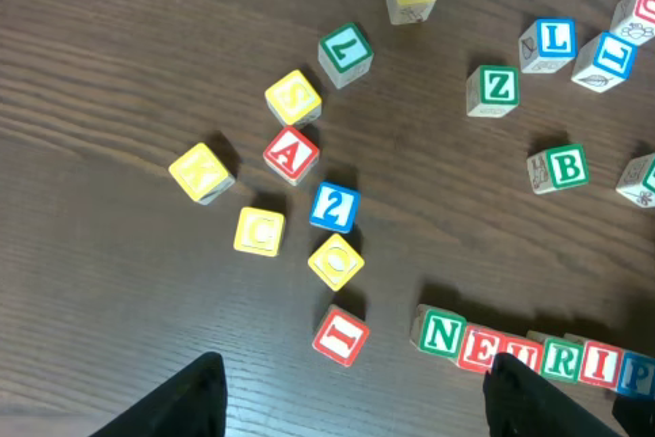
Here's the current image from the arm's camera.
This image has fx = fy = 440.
### Are the gripper and the yellow-faced block at (336, 262) aligned to within 3.7 centimeters?
[a] No [b] Yes
[a]

### Left or right of the claw is the yellowish block at (293, 99)?
[a] left [b] right
[a]

### Along the approach vector, what's the offset from the TCP to the cube at (652, 181)?
[a] 24 centimeters [b] 12 centimeters
[a]

### How far away from the viewer does the yellowish block at (293, 99) sit?
[a] 15 centimeters [b] 4 centimeters [c] 31 centimeters [d] 7 centimeters
[c]

